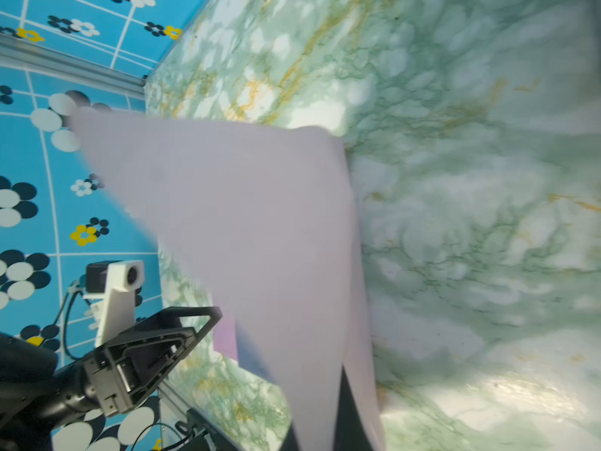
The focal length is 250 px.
From where the picture was taken, the spot at (405,142) is about 21 centimeters away.
From the viewpoint of this photo, the spot at (106,17) is 51 centimeters away.
The camera sees the spot at (541,265) at a depth of 15 centimeters.
The camera sees the spot at (107,50) at a depth of 60 centimeters.
Seen from the camera, the spot at (198,365) lies further off than the spot at (424,70) by about 35 centimeters.
From where the picture was taken, the spot at (568,241) is about 14 centimeters away.
